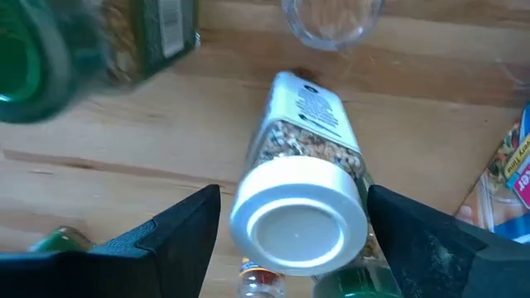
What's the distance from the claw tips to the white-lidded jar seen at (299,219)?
Around 2.7 centimeters.
